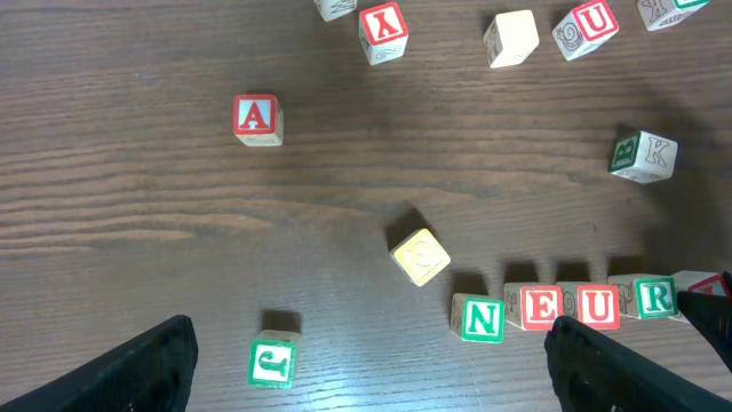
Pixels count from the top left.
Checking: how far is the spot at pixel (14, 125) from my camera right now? About 286 mm.
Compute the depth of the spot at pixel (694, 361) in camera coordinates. About 292 mm.
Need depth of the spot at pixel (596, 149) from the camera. About 308 mm.
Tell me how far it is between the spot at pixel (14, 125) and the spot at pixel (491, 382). About 419 mm.
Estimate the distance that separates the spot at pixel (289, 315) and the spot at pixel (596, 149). About 282 mm.
